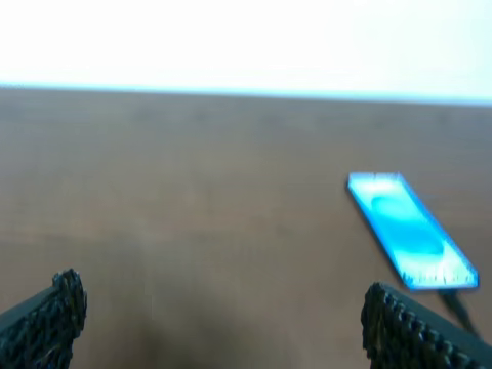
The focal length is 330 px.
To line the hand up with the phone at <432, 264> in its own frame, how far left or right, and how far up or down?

Right by 19.6 cm; down by 13.2 cm

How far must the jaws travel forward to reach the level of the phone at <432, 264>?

About 17.6 cm

